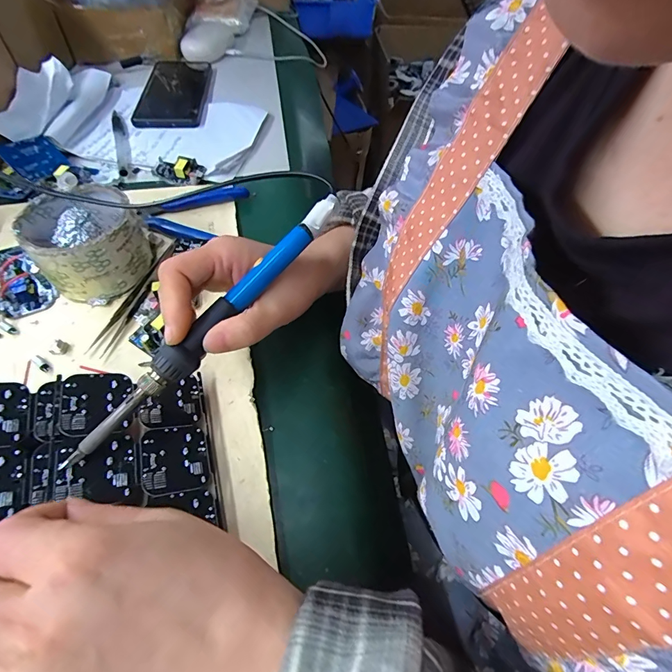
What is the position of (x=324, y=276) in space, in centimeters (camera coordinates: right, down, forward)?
(-0.8, -4.3, 28.0)

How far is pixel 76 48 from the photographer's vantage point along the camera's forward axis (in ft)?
1.747

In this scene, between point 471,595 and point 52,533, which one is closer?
point 52,533

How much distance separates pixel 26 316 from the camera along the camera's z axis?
1.012 ft

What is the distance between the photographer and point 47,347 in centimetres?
29.1

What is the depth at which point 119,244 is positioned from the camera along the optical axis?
297 mm

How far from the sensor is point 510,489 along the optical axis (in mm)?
131

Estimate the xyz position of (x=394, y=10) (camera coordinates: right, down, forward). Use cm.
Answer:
(18.2, -101.2, 121.3)

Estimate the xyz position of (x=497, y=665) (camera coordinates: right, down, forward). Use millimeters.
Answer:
(102, 208, 247)

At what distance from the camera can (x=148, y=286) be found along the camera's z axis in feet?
1.053

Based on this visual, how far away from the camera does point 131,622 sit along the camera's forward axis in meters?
0.127

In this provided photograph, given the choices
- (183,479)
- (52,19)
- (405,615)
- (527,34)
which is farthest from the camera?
(52,19)

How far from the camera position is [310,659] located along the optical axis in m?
0.133

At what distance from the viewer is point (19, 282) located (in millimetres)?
314

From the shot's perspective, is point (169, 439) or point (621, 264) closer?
point (621, 264)

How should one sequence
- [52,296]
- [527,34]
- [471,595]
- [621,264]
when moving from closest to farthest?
[621,264], [527,34], [471,595], [52,296]

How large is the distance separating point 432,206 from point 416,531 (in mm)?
225

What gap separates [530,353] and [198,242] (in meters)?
0.300

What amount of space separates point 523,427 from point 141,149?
478mm

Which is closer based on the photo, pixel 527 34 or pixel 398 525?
pixel 527 34

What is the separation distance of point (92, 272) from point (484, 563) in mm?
312

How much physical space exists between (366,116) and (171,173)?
29.30 inches
